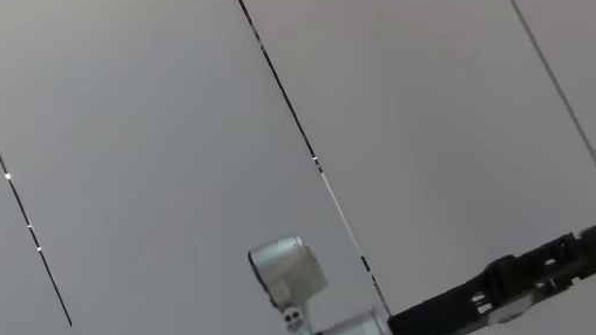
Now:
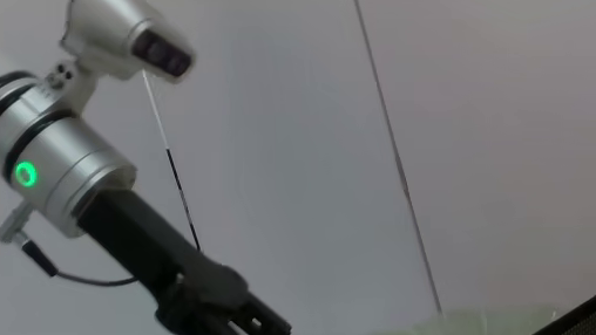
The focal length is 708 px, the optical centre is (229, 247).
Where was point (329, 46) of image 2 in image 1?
[521, 113]
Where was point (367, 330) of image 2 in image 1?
out of view
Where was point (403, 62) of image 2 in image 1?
out of view
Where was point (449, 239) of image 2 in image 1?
out of view
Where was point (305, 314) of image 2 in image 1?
out of view
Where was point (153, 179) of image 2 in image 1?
[349, 282]
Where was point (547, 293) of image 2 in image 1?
out of view
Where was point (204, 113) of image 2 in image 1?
[394, 206]
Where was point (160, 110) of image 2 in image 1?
[347, 213]
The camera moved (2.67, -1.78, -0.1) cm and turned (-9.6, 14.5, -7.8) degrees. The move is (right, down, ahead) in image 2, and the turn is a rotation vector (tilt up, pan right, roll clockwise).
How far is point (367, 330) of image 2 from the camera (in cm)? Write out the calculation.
In image 1: out of view, so can't triangulate
Depth ≈ 80.9 cm
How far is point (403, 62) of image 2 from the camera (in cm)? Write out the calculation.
In image 1: out of view, so can't triangulate
Depth ≈ 64.6 cm
